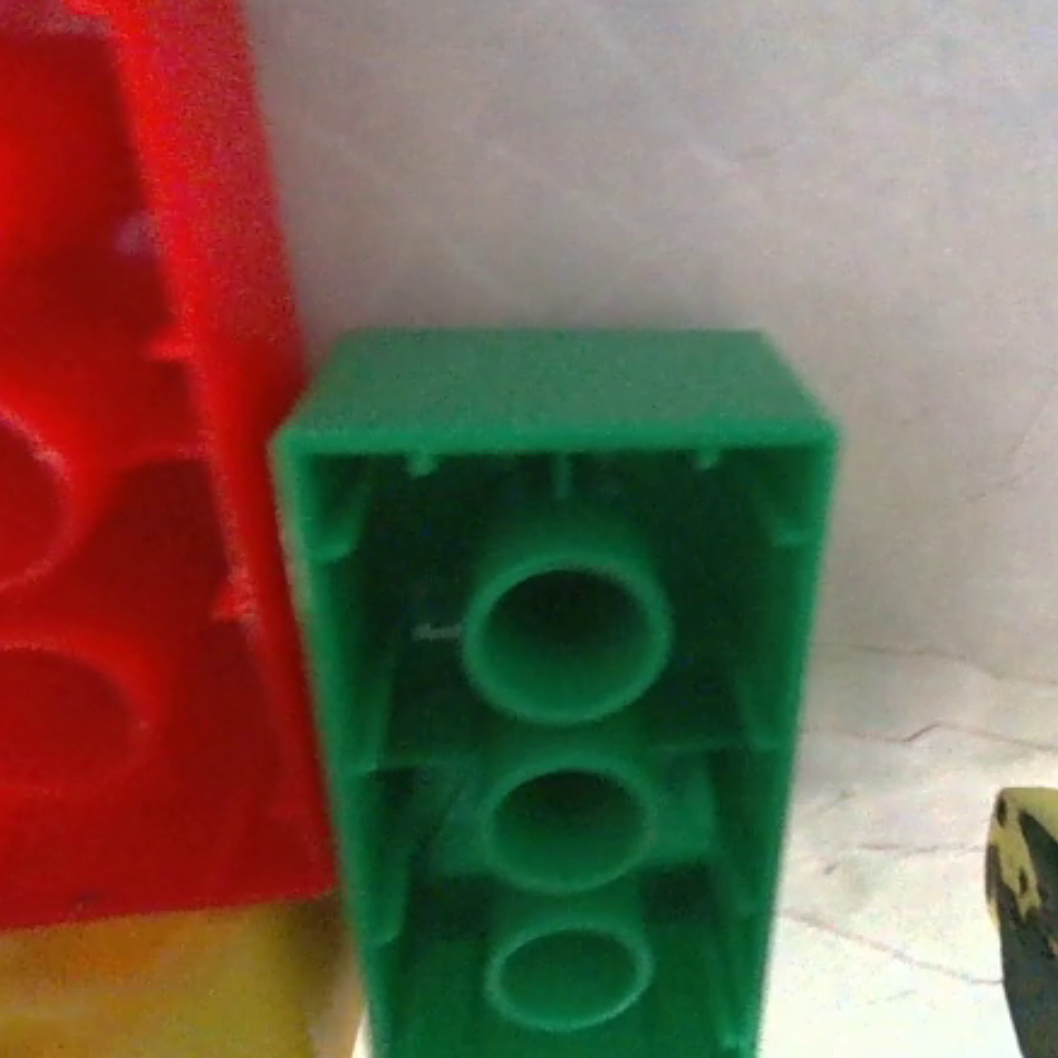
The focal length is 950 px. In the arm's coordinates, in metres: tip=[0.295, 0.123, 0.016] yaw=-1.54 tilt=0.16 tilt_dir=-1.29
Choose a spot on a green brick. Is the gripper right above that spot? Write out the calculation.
Green brick: pixel (556, 723)
Spot straight below the gripper: (685, 839)
Offset right in the picture ~ -0.011 m
Offset up in the picture ~ 0.030 m
Picture right, in the arm's axes = (cos(yaw), sin(yaw)) = (cos(-1.54), sin(-1.54)) = (0.031, -1.000)
Picture up, in the arm's axes = (-sin(yaw), cos(yaw)) = (1.000, 0.031)
Move = offset right * picture right + offset up * picture up = -0.011 * (0.031, -1.000) + 0.030 * (1.000, 0.031) = (0.030, 0.012) m
New position = tip + move = (0.295, 0.123) + (0.030, 0.012) = (0.325, 0.135) m
Distance to move = sqrt(0.030**2 + 0.012**2) = 0.032 m
Lined up (within 0.02 m)? 0.032 >= 0.02, so no
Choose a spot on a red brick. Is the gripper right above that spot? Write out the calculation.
Red brick: pixel (54, 455)
Spot straight below the gripper: (685, 839)
Offset right in the picture ~ -0.037 m
Offset up in the picture ~ 0.051 m
Picture right, in the arm's axes = (cos(yaw), sin(yaw)) = (cos(-1.54), sin(-1.54)) = (0.031, -1.000)
Picture up, in the arm's axes = (-sin(yaw), cos(yaw)) = (1.000, 0.031)
Move = offset right * picture right + offset up * picture up = -0.037 * (0.031, -1.000) + 0.051 * (1.000, 0.031) = (0.050, 0.039) m
New position = tip + move = (0.295, 0.123) + (0.050, 0.039) = (0.345, 0.162) m
Distance to move = sqrt(0.050**2 + 0.039**2) = 0.063 m
Lined up (within 0.02 m)? 0.063 >= 0.02, so no
